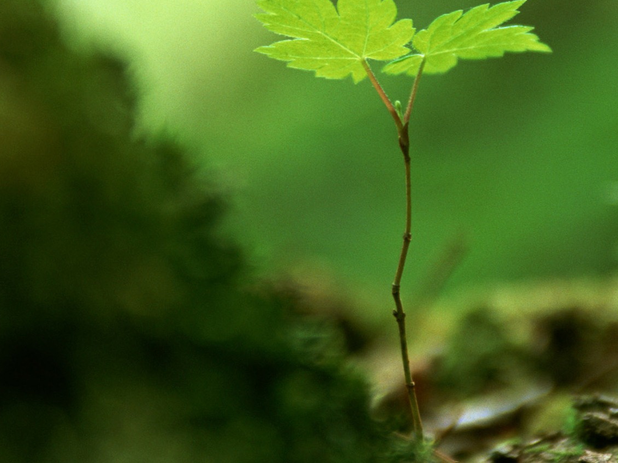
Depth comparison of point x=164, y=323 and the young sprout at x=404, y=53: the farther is the young sprout at x=404, y=53.
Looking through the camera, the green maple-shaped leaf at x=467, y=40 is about 0.18 m away.
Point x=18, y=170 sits 0.16 m from the camera.
